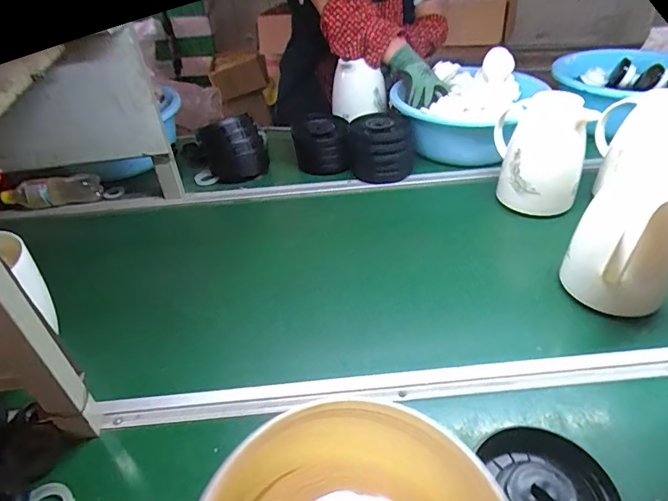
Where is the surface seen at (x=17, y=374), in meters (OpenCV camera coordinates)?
(-0.373, 0.146, 0.542)

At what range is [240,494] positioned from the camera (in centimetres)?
25.4

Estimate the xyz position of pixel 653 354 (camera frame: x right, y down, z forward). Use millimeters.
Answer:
(435, 142, 627)

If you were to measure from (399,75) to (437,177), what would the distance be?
29.8 cm

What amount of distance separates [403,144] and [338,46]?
0.285m

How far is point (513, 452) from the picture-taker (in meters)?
0.485

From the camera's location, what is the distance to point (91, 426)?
1.890 feet

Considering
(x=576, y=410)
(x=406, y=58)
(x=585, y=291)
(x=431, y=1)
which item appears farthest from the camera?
(x=431, y=1)

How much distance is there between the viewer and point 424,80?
3.334 ft

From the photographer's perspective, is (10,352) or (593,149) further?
(593,149)

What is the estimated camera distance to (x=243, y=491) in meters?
0.255

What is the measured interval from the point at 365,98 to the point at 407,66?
4.64 inches

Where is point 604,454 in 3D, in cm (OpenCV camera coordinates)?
(32.1, 24.2, 54.5)

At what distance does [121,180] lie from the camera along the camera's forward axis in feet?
2.916

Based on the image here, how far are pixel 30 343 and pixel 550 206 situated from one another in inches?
32.76

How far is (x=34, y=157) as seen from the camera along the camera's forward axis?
82.6cm

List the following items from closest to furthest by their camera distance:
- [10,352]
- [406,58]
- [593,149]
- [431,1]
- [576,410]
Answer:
1. [10,352]
2. [576,410]
3. [593,149]
4. [406,58]
5. [431,1]

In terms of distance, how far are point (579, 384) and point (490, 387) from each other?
11.5cm

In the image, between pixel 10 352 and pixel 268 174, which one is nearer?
pixel 10 352

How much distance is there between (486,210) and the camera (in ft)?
2.846

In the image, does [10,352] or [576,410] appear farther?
[576,410]

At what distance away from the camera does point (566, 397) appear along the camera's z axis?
58.9 centimetres

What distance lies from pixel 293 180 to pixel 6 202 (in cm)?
54.7
